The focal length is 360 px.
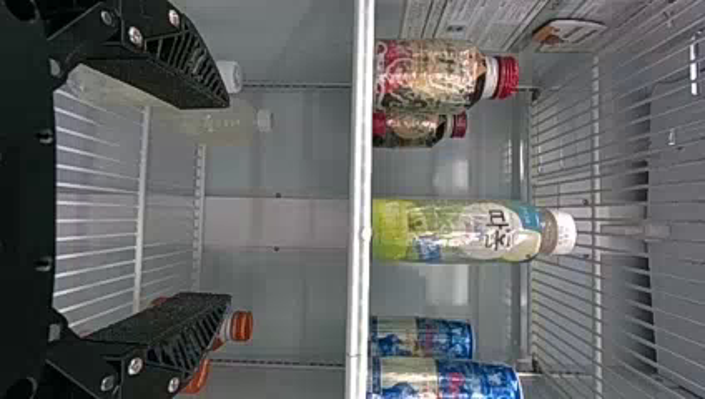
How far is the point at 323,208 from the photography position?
0.623m

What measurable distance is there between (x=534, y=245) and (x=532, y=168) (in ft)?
1.131

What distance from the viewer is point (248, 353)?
24.05 inches

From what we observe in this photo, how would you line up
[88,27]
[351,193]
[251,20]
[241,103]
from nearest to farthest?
[88,27], [351,193], [251,20], [241,103]

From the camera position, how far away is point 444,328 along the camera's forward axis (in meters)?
0.436

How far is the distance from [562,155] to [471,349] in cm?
30.5

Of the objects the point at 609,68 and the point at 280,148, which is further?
the point at 280,148

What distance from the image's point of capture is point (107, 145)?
394mm

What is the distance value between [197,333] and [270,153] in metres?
0.515

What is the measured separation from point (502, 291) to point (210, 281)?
0.502 metres

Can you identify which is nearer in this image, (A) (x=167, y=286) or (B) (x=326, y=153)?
(A) (x=167, y=286)

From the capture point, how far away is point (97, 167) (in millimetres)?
382

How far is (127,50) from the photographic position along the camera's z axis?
4.63 inches

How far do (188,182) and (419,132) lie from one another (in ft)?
1.254

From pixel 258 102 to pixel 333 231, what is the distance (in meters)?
0.260

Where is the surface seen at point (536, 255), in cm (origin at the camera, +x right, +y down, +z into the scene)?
(15.0, 4.8, 30.2)

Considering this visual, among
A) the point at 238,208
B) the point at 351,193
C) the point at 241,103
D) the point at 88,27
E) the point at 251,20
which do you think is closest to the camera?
the point at 88,27

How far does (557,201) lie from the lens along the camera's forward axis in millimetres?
513

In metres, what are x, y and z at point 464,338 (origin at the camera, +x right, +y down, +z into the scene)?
(0.127, 0.167, 0.428)

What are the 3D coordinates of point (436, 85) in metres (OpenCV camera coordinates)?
(0.066, -0.095, 0.304)

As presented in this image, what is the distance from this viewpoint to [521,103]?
615mm

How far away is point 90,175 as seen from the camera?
1.225ft

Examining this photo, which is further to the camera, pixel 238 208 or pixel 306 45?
pixel 238 208
